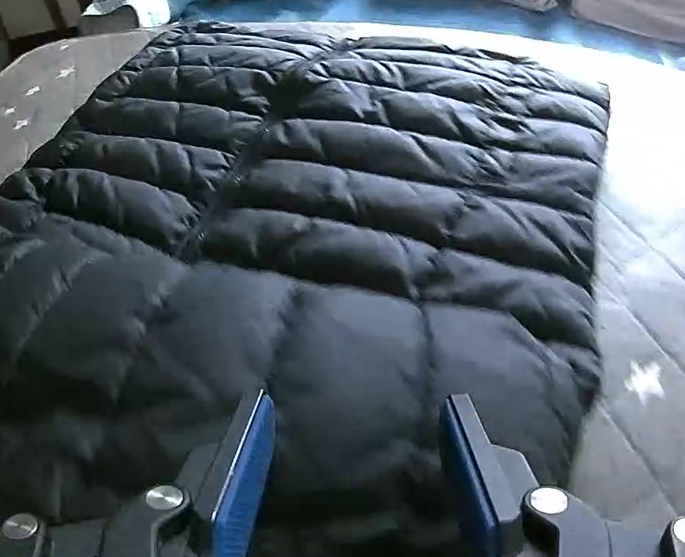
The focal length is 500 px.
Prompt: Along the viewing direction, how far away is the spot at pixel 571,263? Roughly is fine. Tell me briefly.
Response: It's roughly 240 millimeters from the lens.

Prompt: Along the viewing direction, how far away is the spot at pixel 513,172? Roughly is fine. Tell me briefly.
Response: It's roughly 285 millimeters from the lens.

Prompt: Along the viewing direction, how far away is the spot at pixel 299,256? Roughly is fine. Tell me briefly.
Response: It's roughly 260 millimeters from the lens.

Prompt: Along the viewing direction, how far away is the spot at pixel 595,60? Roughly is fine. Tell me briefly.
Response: It's roughly 454 millimeters from the lens.

